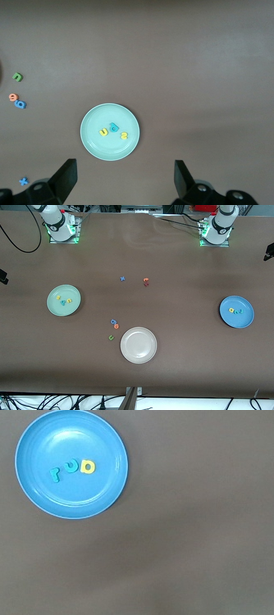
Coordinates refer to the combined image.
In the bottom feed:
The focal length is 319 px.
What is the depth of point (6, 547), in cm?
62.1
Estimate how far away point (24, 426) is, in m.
0.56
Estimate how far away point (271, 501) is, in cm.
63.8
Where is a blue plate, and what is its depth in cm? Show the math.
Pixel: (44, 490)
Opposite edges: (31, 423), (112, 503)
Size in pixels = √((112 − 31)² + (503 − 423)²) = 114 px
Actual size ≈ 19.9 cm
Distance from the camera = focal length × actual size ÷ size in pixels = 319 × 19.9 ÷ 114 = 55.7 cm
